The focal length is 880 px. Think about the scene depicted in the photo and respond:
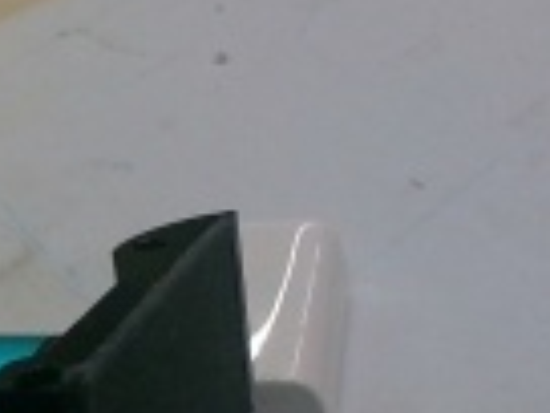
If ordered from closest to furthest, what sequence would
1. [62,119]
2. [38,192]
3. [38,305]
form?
[38,305] → [38,192] → [62,119]

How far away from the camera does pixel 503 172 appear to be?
0.257 m

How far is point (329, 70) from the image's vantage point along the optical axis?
0.311m

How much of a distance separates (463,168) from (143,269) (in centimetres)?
18.2

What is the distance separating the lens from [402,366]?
216mm

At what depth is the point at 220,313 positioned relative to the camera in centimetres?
10.2

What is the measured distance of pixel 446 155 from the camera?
26.7 centimetres

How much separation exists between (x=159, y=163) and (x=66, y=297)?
5.5 centimetres

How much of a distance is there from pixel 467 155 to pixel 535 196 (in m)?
0.028

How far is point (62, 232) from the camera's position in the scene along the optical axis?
28.1cm

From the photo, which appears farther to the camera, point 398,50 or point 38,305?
point 398,50

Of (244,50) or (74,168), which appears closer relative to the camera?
(74,168)

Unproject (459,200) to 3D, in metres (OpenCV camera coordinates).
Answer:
(0.054, -0.002, 0.252)

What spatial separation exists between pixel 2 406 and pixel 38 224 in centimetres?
21.7

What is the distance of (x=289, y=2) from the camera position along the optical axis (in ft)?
1.141

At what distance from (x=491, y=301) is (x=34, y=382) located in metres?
0.166

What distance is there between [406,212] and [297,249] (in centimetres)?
5.0

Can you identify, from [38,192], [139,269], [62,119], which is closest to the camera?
[139,269]

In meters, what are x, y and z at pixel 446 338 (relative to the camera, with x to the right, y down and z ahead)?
(0.044, 0.033, 0.219)

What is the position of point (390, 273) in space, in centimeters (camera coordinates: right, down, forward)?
(3.2, 1.8, 23.9)

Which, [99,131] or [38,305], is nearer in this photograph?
[38,305]

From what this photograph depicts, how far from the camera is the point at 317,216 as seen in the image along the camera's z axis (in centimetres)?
26.1

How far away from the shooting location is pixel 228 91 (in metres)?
0.315
